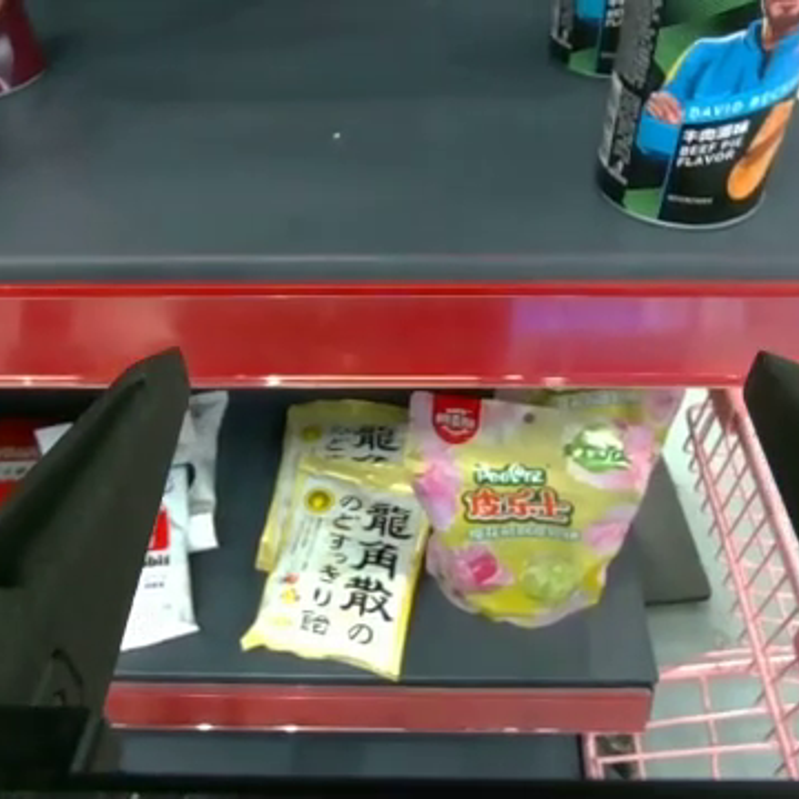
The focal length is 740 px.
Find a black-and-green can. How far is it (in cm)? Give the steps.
Location: (713, 54)
Edge pixels: (612, 85), (786, 120)
Apparent span = √((786 − 612)² + (120 − 85)²) = 177 px
Actual span ≈ 6.0 cm
Distance from the camera = focal length × actual span ÷ apparent span = 740 × 6.0 ÷ 177 = 25.1 cm
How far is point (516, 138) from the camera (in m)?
0.333
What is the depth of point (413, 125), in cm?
34.8
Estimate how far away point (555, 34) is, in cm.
37.6
